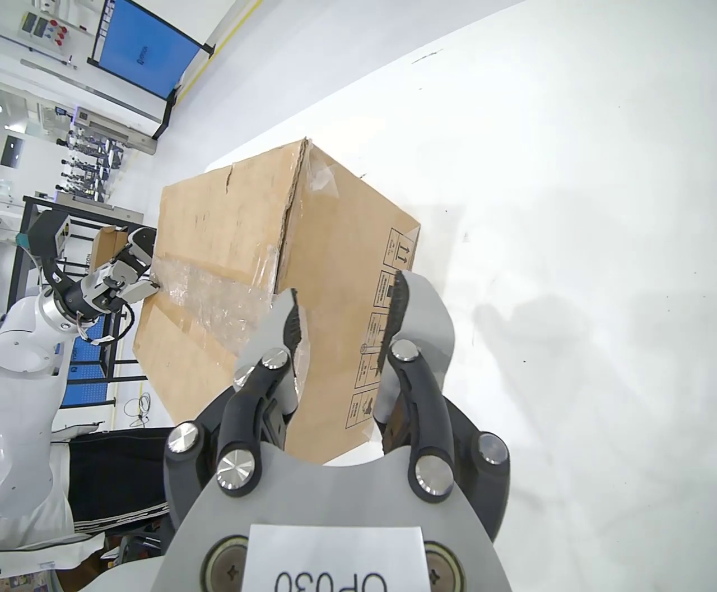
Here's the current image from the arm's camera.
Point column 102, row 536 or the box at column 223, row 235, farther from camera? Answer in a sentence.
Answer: Comparing the box at column 223, row 235 and point column 102, row 536, the more distant object is point column 102, row 536.
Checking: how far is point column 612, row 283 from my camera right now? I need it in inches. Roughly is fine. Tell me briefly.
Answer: The depth of point column 612, row 283 is 7 inches.
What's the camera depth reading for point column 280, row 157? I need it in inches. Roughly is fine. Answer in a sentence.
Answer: From the look of it, point column 280, row 157 is 7 inches from the camera.
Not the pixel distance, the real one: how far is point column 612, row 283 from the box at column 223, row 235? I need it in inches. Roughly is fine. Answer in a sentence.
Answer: In the real scene, point column 612, row 283 and the box at column 223, row 235 are separated by 12 inches, point to point.
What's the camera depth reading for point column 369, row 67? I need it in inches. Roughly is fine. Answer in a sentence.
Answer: The distance between the camera and point column 369, row 67 comes out to 50 inches.
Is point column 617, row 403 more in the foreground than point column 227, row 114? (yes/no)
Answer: yes
